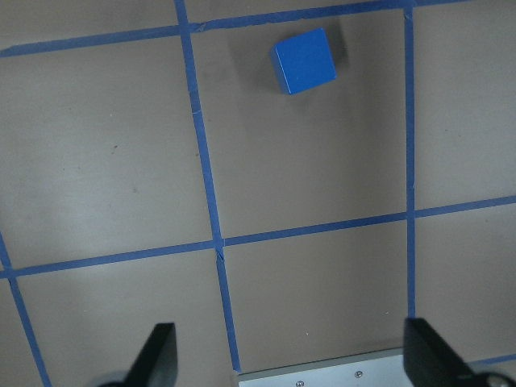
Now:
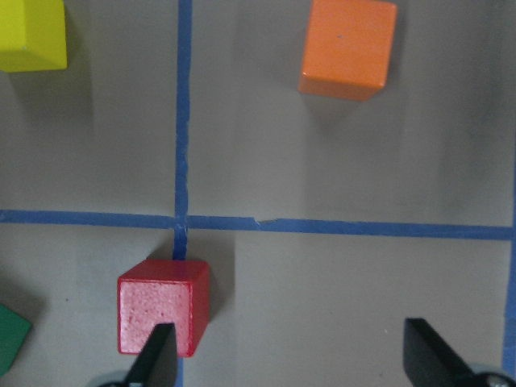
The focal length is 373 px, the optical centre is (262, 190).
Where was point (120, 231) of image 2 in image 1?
out of view
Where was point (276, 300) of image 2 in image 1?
[30, 106]
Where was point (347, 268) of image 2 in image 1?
[72, 74]
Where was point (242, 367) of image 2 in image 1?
[21, 158]
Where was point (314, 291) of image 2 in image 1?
[54, 95]
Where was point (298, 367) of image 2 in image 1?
[60, 151]
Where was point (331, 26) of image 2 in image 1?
out of view
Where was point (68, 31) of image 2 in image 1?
out of view
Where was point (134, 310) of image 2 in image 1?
out of view
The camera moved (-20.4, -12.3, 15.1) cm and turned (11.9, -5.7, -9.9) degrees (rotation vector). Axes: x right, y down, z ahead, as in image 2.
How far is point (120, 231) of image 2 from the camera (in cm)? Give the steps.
Match in image 1: out of view, so can't triangulate
Estimated depth: about 28.0 cm
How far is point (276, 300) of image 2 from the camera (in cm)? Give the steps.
Match in image 1: (30, 106)
Lens distortion: small
With the camera's turn undone = (30, 106) rotated by (-11.9, 5.7, 9.9) degrees = (95, 155)
Disparity in x = 95 - 276 = -181 px
Pixels from centre = 95 - 262 = -167 px
Depth = (focal length * move right - pixels from centre * move ahead) / disparity = (373 * (-20.4) - (-167) * 15.1) / (-181) = (-7609.2 - (-2521.7)) / (-181) = -5087.5 / (-181) = 28.1 cm
